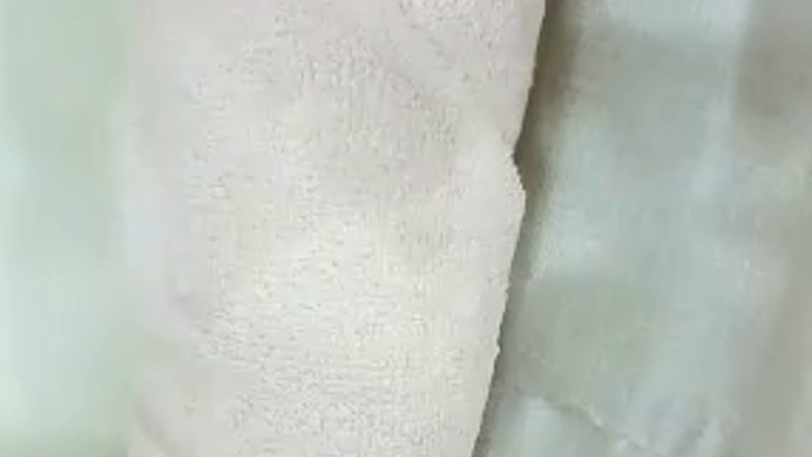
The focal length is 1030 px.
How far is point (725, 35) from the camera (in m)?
0.185
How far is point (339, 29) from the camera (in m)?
0.158
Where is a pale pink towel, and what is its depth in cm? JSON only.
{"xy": [322, 245], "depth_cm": 17.0}
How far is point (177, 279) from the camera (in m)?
0.177
